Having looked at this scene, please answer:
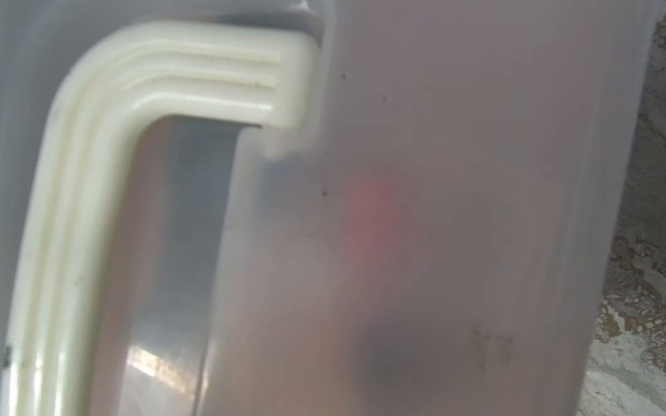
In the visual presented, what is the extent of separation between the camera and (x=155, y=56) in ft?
0.314

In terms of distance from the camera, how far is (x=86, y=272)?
9.9 cm

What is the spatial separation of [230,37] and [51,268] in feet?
0.192

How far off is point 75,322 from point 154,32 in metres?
0.060

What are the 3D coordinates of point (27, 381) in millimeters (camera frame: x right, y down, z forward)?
(-64, 35, 99)

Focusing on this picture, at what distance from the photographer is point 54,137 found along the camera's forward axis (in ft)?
0.319

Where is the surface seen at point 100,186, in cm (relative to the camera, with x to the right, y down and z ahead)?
(-4.8, -0.4, 9.8)

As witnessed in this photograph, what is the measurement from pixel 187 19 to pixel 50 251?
0.181ft

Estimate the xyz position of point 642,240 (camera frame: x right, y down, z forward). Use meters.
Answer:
(0.149, 0.015, 0.182)

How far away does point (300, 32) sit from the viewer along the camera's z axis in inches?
3.76

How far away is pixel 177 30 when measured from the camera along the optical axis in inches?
3.77

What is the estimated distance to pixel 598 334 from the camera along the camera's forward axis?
0.184 metres

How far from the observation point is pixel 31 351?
0.324 ft

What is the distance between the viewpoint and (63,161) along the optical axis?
0.097m

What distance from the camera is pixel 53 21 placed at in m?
0.113
